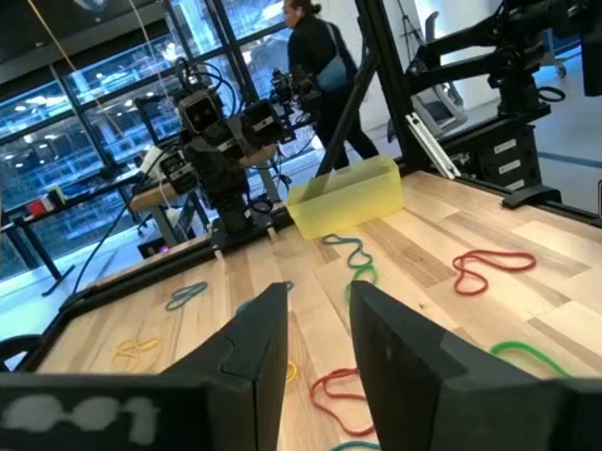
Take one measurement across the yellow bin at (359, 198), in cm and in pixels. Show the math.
True size ≈ 18.0 cm
Edge pixels: (292, 217), (401, 178)
Apparent size = √((401 - 292)² + (217 - 178)²) = 116 px
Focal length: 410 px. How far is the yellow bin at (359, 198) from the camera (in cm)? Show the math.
Distance from the camera = focal length × true size / apparent size = 410 × 18.0 / 116 = 63.6 cm
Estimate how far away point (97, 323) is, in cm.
69.6
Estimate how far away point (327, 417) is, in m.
0.325
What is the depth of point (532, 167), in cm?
82.6
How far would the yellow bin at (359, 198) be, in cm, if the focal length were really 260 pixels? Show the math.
Distance from the camera = focal length × true size / apparent size = 260 × 18.0 / 116 = 40.3 cm
